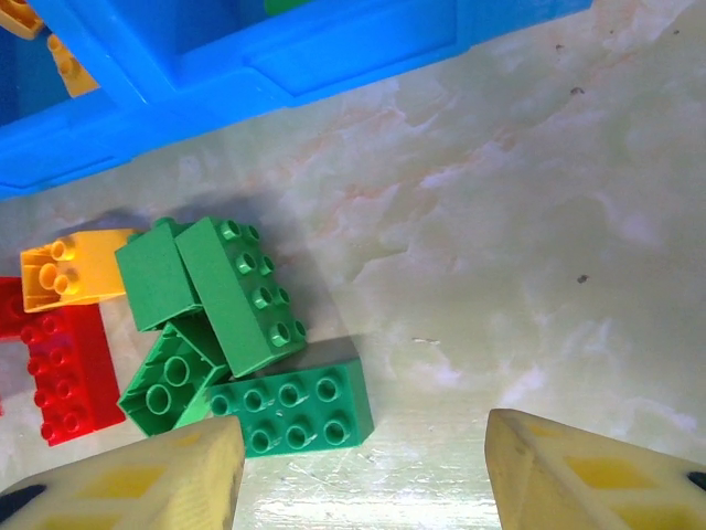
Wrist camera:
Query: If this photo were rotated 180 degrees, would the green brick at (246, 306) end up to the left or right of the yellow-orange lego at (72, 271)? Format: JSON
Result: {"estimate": "left"}
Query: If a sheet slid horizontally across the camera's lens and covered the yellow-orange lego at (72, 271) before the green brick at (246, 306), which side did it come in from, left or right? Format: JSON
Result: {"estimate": "left"}
